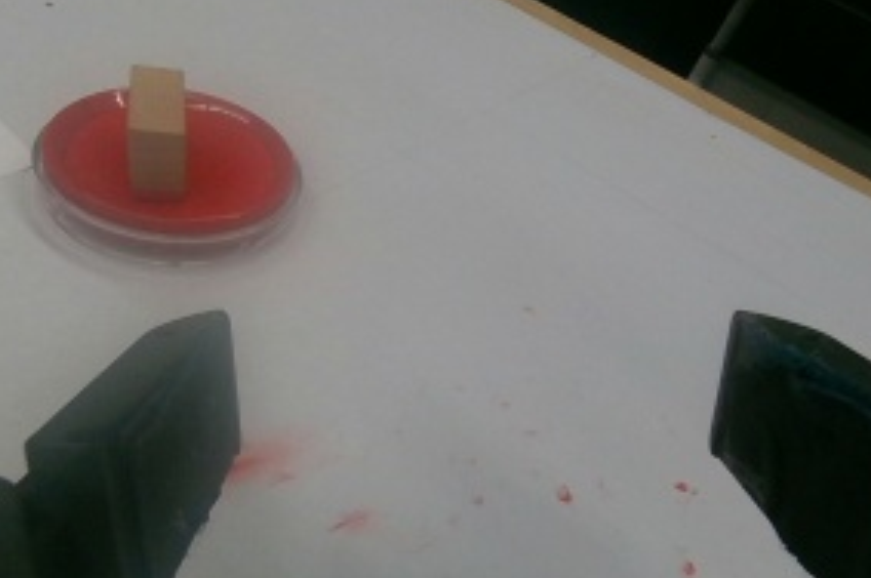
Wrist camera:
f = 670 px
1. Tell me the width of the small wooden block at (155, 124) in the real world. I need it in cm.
Approximately 1.4 cm.
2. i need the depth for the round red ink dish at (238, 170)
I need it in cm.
Approximately 21.4 cm.
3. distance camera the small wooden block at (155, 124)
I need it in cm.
Approximately 17.9 cm.
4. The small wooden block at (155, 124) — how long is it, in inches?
Approximately 1.5 in.
